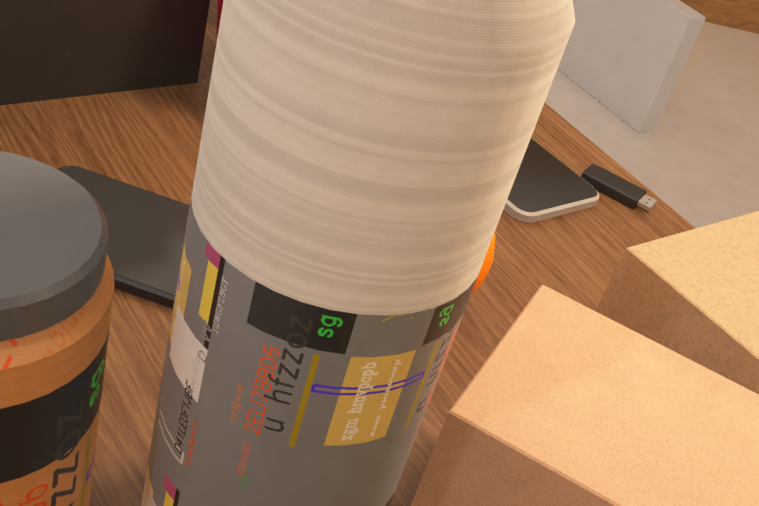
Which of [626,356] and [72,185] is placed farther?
[626,356]

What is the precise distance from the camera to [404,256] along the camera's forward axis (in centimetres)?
25.5

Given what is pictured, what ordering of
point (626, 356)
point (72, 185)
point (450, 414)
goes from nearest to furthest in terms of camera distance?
1. point (72, 185)
2. point (450, 414)
3. point (626, 356)

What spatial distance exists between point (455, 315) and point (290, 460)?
0.065 metres

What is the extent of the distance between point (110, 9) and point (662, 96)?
2.304 metres

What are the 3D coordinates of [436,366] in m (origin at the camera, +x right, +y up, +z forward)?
(0.017, -0.034, 0.301)

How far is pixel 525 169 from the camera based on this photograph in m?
0.658

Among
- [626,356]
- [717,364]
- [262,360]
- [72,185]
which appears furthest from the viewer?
[717,364]

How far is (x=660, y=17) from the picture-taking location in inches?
103.08

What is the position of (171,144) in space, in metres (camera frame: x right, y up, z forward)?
(-0.122, 0.064, 0.594)

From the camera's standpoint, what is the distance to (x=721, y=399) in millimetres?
380

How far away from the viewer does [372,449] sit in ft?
0.995

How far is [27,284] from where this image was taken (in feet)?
0.864

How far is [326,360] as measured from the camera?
27.3 cm

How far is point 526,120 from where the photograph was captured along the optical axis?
0.820ft

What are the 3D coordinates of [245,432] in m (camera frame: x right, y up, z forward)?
(-0.039, -0.052, 0.293)

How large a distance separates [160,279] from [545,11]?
0.972ft

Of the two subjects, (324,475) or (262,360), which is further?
(324,475)

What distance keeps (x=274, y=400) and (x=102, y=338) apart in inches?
2.23

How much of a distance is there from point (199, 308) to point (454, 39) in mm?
112

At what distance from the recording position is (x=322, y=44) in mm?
223

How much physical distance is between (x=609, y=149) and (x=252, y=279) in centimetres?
245.5

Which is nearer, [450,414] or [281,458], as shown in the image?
[281,458]
